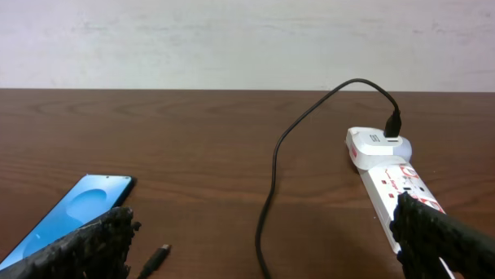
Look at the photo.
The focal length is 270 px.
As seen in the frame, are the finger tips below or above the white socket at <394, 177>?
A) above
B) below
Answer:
B
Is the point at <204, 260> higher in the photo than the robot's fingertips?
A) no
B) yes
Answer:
A
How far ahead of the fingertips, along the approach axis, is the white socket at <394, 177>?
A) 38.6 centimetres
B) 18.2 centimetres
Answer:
B
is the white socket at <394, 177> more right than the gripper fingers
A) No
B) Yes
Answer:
B
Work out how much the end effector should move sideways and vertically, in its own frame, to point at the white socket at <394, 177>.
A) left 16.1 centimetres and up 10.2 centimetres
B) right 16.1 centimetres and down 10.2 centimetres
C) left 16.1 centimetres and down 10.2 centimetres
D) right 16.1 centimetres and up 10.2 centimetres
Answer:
B
